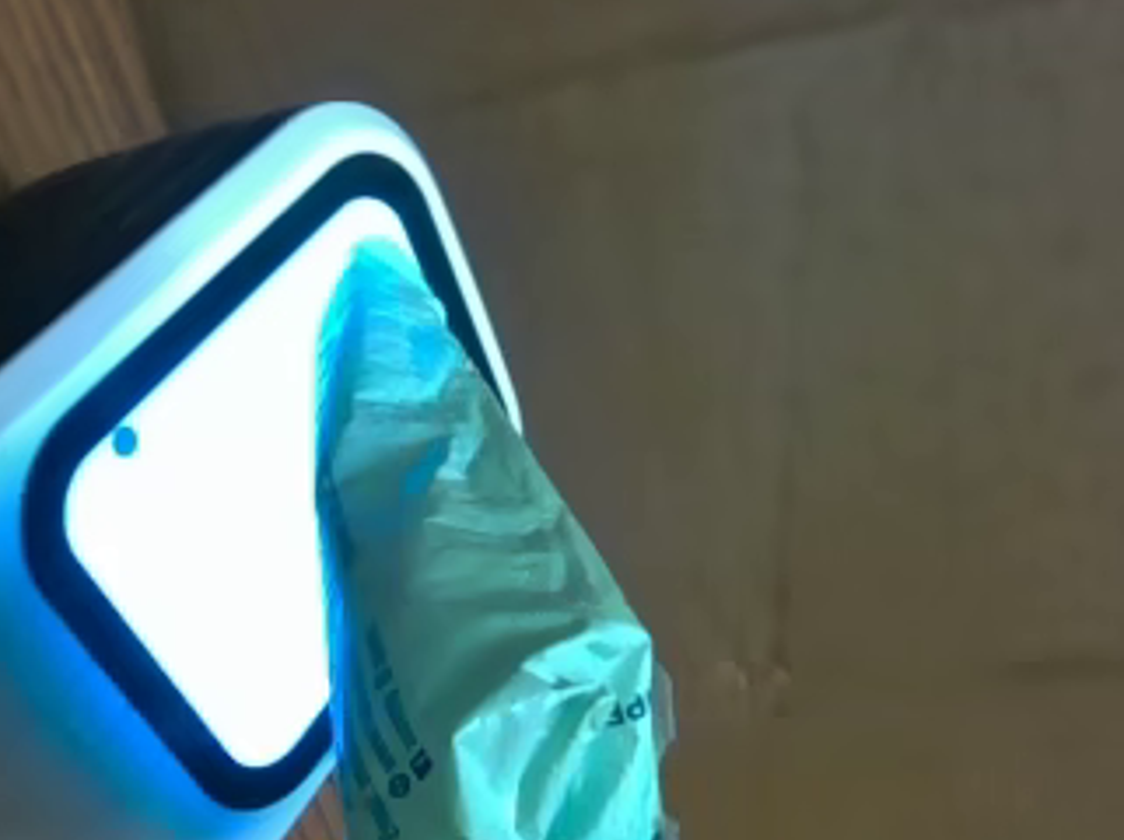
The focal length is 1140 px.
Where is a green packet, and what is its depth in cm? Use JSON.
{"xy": [498, 684], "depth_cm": 9.0}
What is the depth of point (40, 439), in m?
0.130
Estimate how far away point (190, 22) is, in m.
0.264
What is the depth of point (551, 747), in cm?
9.1
